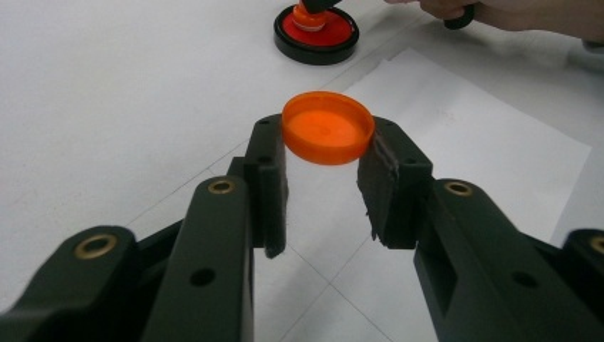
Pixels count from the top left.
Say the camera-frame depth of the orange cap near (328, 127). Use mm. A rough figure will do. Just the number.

111

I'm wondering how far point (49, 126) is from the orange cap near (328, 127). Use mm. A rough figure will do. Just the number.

177

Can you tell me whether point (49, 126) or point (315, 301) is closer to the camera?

point (315, 301)

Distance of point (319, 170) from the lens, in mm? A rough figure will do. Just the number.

184

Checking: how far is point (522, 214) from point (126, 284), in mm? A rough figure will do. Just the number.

202

